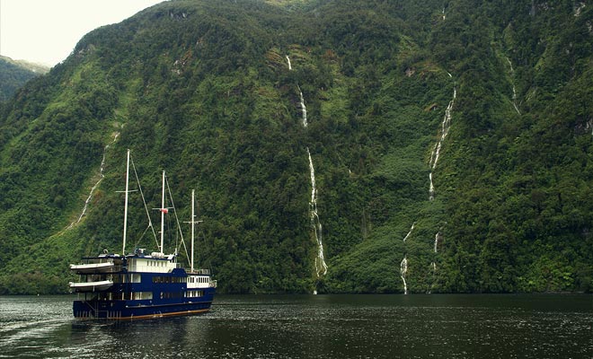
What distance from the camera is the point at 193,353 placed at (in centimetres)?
6731

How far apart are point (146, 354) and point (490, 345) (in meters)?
37.7

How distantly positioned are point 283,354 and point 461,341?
21870 millimetres

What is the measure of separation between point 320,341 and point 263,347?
7.88m

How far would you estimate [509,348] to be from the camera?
6825 cm

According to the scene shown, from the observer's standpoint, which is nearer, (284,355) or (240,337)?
(284,355)

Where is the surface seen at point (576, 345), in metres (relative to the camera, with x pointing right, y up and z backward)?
(30.57, -18.21, -68.88)

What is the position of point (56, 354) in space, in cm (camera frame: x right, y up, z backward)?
(-2509, -1833, -6581)

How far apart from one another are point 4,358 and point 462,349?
4773 centimetres

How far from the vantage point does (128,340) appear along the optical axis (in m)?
77.1

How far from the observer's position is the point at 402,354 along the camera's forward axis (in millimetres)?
65312

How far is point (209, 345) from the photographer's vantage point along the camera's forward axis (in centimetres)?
7312

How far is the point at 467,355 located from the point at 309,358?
16.0 meters

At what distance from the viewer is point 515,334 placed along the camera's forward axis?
79.1 m

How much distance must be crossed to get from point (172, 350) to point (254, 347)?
913 centimetres

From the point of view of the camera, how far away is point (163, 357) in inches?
2537

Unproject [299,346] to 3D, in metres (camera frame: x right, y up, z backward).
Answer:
(0.36, -19.00, -71.50)

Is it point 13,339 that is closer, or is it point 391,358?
point 391,358

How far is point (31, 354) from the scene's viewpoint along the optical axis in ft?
219

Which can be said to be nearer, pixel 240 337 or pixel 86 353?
pixel 86 353

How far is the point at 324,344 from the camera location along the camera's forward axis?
2884 inches
